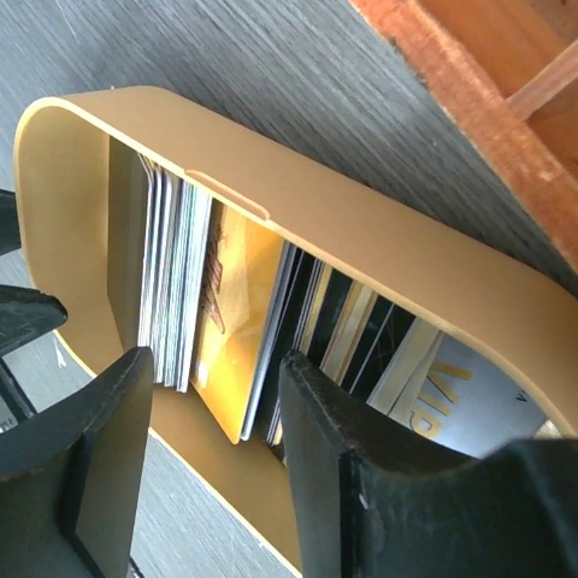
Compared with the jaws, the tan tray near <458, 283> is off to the right.
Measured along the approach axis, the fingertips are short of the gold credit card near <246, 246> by 1.5 cm.
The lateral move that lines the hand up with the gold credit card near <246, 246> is 0.9 cm right.
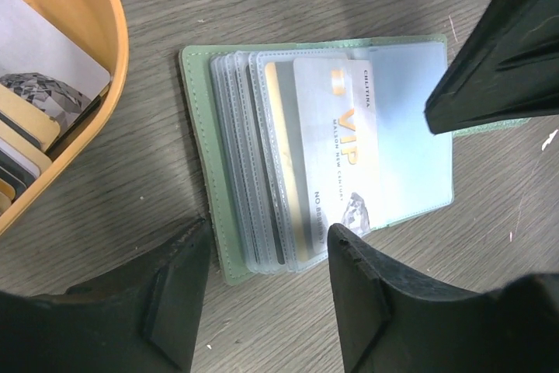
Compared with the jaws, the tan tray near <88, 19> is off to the left.
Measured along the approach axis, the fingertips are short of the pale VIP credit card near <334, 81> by 5.1 cm.
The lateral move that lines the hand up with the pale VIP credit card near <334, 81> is 3.0 cm right.
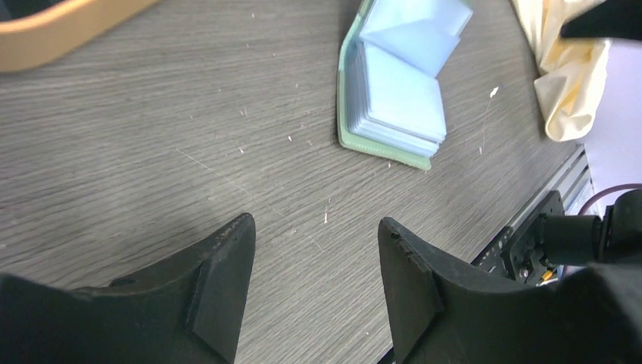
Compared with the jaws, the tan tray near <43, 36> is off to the left.
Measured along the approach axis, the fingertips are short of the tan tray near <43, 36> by 2.7 cm.
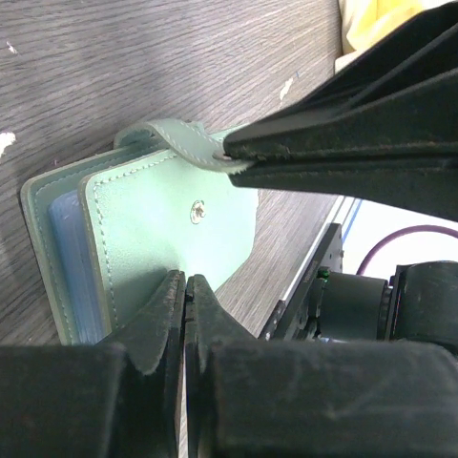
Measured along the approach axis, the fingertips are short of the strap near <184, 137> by 3.0 cm.
